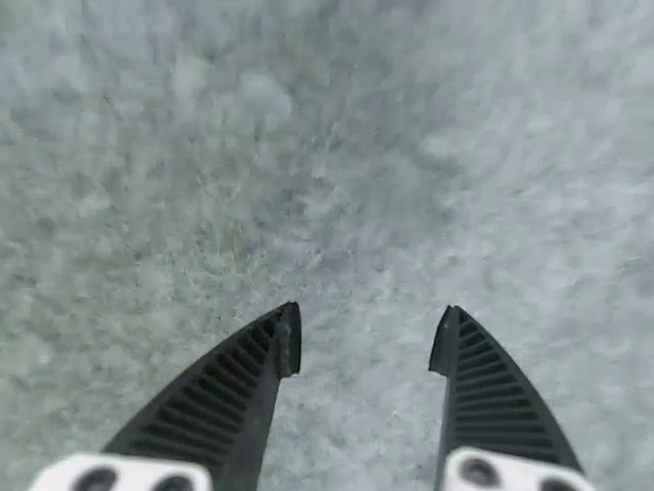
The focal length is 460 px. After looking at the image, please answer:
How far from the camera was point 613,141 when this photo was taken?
0.157m

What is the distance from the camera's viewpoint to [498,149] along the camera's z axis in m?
0.155

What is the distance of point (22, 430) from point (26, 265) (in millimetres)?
57

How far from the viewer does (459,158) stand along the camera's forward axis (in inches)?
6.08

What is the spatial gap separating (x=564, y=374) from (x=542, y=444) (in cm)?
9.7

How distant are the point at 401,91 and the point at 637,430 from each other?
0.150m

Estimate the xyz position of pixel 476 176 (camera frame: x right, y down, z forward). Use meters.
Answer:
(0.047, -0.024, 0.155)

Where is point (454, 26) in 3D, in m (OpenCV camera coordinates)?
(0.039, -0.072, 0.151)

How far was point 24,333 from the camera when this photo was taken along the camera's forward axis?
0.502 ft

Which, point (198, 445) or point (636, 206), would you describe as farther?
point (636, 206)

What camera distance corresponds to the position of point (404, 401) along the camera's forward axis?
163 mm

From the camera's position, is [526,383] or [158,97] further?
[158,97]

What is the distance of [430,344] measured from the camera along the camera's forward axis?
0.161 metres

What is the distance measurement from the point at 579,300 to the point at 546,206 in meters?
0.035

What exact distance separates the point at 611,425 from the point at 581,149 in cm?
10.0

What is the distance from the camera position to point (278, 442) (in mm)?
163

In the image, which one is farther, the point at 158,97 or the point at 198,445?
the point at 158,97

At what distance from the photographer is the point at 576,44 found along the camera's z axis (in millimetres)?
154

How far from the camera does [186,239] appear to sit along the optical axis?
0.500ft

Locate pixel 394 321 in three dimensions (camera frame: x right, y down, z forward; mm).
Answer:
(20, 26, 159)

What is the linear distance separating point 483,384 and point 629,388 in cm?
10.6
